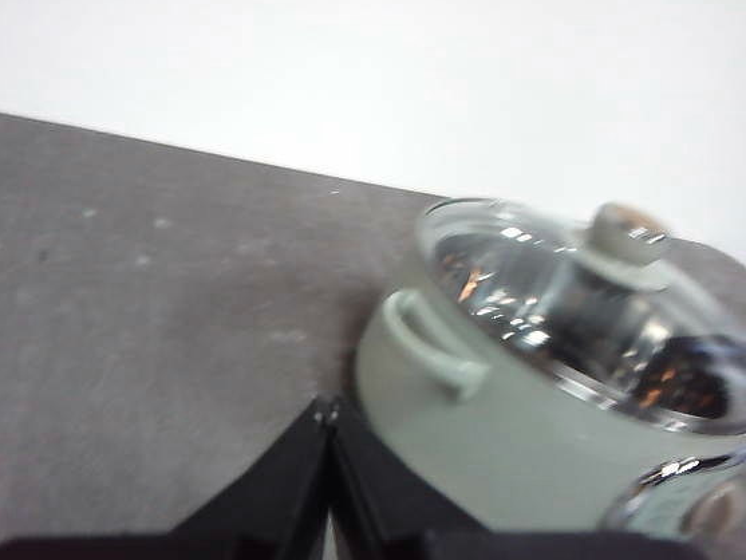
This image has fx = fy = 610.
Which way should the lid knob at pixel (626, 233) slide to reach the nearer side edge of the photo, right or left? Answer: right
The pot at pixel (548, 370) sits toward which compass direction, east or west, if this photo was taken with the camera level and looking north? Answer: east
